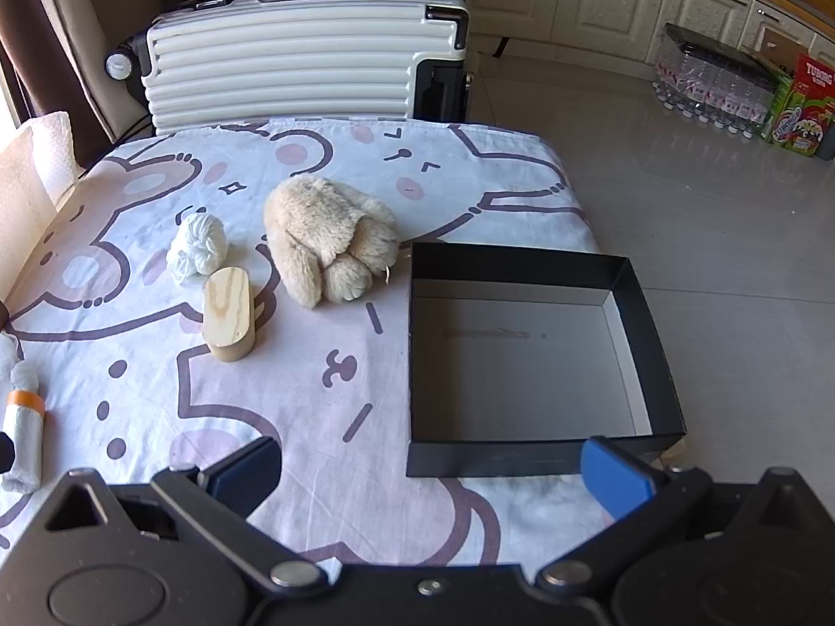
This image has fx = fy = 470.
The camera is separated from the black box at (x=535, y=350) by 41 centimeters.
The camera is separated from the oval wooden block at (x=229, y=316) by 38 centimeters.
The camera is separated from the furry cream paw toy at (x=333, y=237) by 40 centimeters.
